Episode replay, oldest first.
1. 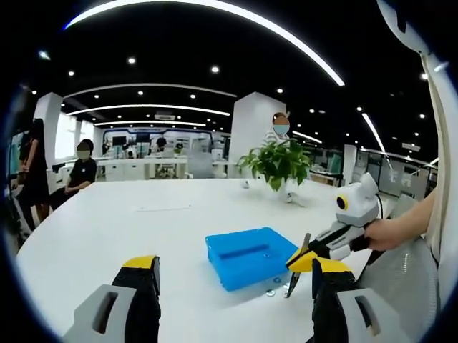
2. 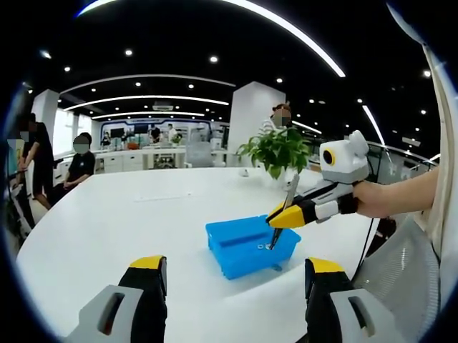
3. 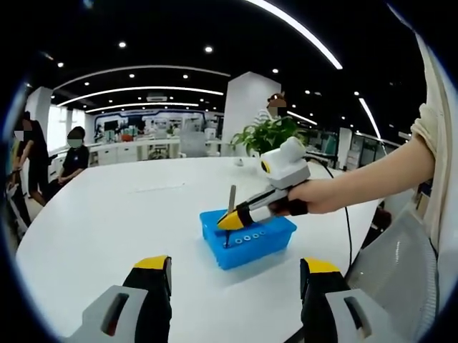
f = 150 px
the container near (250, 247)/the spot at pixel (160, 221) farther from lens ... spot at pixel (160, 221)
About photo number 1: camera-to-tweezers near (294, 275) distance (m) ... 0.198
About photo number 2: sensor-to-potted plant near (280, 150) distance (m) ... 0.686
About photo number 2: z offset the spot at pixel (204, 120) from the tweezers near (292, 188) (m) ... 4.728
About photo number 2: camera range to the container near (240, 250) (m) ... 0.305
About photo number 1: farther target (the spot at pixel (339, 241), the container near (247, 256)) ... container near (247, 256)
